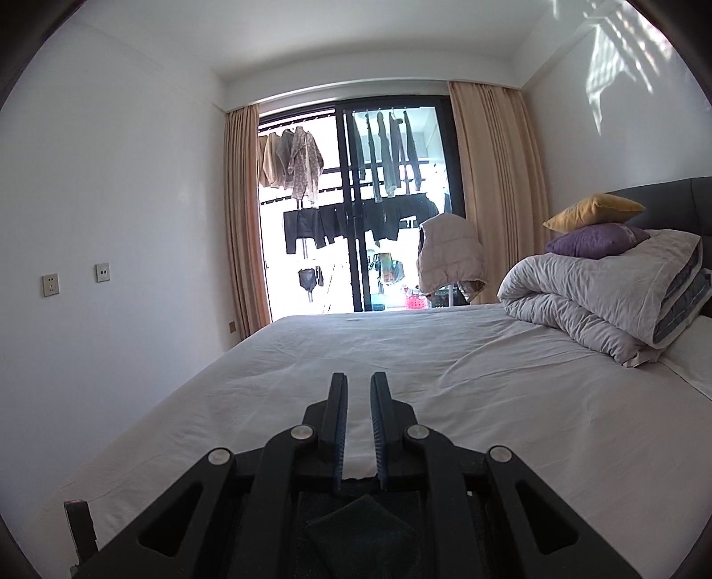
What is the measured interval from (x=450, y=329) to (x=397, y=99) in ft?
7.294

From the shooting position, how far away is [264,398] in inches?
22.78

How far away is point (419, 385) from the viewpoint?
23.93 inches

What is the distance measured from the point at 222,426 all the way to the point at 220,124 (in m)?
2.405

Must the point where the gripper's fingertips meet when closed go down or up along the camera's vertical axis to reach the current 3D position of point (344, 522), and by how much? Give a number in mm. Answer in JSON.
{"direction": "down", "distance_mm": 216}

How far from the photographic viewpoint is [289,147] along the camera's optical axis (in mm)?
2535

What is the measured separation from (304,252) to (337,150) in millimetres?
1559

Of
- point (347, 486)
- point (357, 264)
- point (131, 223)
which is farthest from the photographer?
point (357, 264)

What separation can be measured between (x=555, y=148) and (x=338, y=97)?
1.901 m

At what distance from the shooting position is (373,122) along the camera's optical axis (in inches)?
94.87

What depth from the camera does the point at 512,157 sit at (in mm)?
1739

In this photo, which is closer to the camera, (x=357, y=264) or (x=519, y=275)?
(x=519, y=275)

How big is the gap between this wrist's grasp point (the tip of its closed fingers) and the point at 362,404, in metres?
0.453

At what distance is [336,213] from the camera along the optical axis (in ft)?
10.698

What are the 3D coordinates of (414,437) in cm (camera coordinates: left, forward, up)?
(-1.7, 7.4, -3.8)

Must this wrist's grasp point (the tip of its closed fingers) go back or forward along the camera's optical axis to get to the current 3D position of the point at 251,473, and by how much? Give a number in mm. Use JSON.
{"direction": "back", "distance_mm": 65}

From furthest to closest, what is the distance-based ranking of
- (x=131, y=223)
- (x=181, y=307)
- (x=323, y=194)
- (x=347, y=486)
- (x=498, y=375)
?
(x=323, y=194) → (x=181, y=307) → (x=131, y=223) → (x=498, y=375) → (x=347, y=486)

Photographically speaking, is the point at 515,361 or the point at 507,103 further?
the point at 507,103

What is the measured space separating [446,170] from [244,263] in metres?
1.859

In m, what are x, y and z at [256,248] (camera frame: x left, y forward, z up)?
(0.817, 2.067, 0.484)

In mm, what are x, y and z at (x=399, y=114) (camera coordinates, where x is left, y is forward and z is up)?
(-430, 2320, 2031)

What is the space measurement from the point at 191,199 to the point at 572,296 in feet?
7.181

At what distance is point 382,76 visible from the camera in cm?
162.4

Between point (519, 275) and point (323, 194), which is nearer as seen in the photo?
point (519, 275)

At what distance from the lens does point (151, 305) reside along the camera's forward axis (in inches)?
47.23

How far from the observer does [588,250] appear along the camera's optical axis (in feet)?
2.326

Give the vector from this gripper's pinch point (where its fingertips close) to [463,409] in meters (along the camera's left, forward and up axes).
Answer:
(-0.210, 0.363, -0.165)
